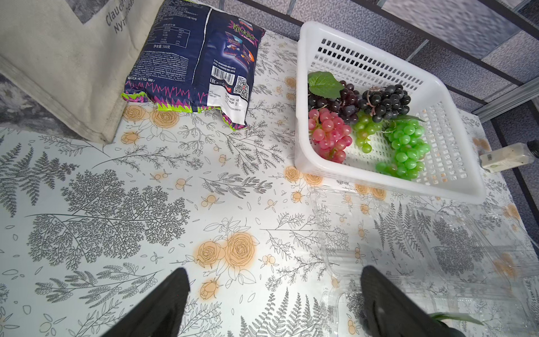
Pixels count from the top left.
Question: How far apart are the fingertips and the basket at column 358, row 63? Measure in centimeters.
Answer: The basket at column 358, row 63 sits 41.3cm from the gripper's fingertips.

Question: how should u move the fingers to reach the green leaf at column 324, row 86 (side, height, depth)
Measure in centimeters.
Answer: To land the fingertips on the green leaf at column 324, row 86, translate the gripper 9.7cm right, 5.6cm up and 31.2cm forward.

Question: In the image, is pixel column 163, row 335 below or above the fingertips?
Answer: Pixel column 163, row 335 appears below the fingertips in the image.

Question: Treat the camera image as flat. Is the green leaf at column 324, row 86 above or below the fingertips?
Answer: The green leaf at column 324, row 86 appears above the fingertips in the camera image.

